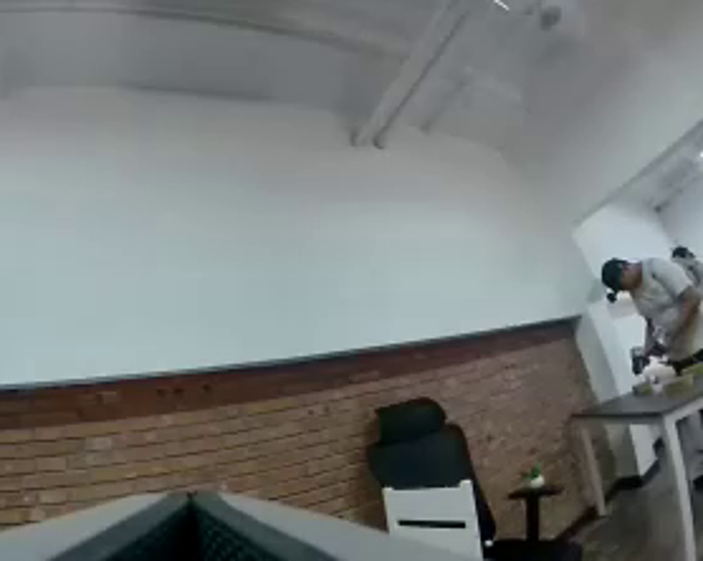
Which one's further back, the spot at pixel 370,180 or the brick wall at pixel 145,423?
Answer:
The spot at pixel 370,180, it's more distant.
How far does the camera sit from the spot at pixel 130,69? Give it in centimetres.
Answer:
167.5 cm.
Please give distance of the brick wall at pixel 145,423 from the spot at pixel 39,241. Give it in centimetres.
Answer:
About 85.5 cm apart.
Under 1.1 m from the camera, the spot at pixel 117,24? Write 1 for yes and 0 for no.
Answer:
0
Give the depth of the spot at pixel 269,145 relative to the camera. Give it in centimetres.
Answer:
I'd say 207.1 cm.
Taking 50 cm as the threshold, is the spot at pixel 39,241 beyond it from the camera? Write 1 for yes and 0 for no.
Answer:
1
